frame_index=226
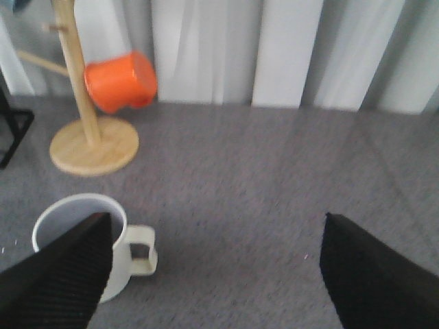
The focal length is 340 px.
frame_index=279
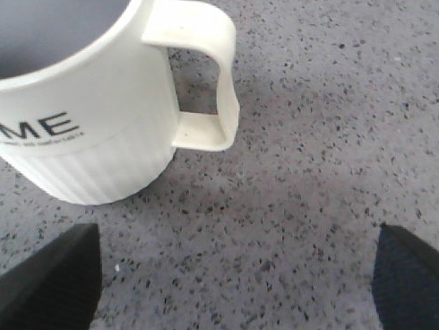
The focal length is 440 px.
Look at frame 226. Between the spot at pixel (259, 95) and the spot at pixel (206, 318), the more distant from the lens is the spot at pixel (259, 95).
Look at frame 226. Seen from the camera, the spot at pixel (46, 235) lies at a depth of 33.1 cm.
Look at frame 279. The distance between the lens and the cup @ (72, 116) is 13.6 cm.
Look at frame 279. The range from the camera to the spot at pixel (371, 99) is 22.5 cm.
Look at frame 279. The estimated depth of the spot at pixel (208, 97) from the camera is 23.1 cm.
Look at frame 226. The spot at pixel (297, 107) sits 65.8 cm from the camera.
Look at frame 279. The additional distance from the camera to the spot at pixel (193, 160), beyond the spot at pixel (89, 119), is 7.6 cm.
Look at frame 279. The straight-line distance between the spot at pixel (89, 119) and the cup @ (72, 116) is 0.6 cm.
